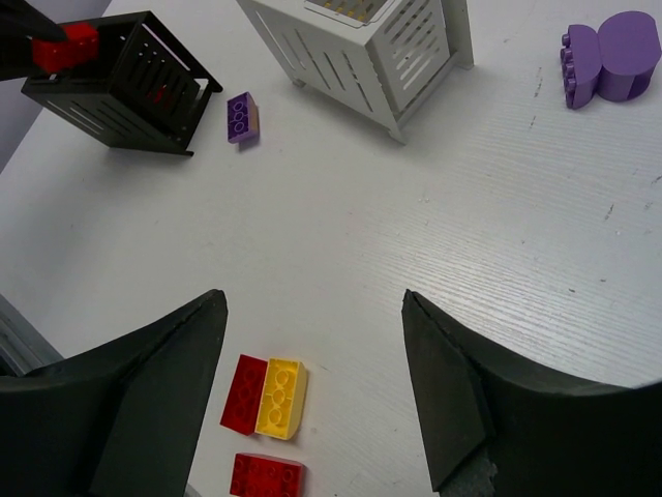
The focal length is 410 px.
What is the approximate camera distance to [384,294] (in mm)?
362

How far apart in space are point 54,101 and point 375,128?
40.6 cm

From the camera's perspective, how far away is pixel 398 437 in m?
0.32

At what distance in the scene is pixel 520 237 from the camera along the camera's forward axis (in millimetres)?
330

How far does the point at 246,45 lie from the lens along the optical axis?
56.4 cm

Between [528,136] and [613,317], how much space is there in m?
0.17

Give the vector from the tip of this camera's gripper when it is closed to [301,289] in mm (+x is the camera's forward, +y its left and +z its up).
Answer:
(249, 23, -17)

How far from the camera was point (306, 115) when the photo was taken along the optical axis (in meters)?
0.47

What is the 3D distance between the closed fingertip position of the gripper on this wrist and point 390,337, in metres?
0.21

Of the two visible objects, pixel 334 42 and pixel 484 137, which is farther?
pixel 484 137

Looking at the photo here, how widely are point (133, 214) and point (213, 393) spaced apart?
28.0 cm

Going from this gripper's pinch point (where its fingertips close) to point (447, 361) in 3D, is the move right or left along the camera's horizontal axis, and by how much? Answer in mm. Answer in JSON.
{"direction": "right", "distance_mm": 34}

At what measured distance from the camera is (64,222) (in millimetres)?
604

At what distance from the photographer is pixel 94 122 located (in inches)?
20.82

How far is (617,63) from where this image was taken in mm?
313

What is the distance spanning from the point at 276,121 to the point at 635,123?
35.7 centimetres

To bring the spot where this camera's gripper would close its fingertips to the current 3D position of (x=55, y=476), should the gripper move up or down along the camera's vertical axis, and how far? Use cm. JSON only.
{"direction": "down", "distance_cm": 1.8}

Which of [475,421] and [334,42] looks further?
[334,42]

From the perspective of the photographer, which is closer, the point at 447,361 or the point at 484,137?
the point at 447,361

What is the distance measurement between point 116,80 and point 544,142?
1.407 ft

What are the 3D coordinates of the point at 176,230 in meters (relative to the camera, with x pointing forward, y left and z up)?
(0.498, 0.191, 0.030)

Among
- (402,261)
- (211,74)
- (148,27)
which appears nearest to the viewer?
(402,261)

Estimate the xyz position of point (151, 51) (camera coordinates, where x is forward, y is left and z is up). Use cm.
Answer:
(45.9, 20.6, 23.2)

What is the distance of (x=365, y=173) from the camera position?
0.41 metres

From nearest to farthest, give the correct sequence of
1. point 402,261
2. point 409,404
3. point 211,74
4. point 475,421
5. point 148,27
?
point 475,421 < point 409,404 < point 402,261 < point 148,27 < point 211,74

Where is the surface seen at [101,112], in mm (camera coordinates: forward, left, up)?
(482, 276, 171)

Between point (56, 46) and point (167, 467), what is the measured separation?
48.5 cm
